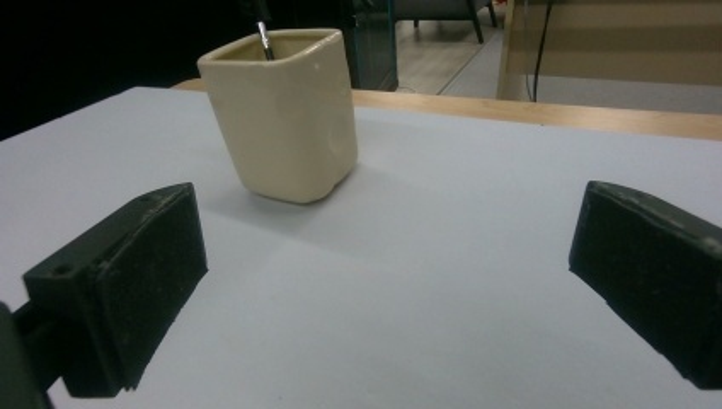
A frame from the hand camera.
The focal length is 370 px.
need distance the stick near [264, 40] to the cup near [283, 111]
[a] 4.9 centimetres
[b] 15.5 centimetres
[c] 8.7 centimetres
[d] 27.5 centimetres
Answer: [c] 8.7 centimetres
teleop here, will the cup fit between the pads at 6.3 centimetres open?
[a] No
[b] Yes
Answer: [a] No
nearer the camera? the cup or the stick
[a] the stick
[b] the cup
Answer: [b] the cup
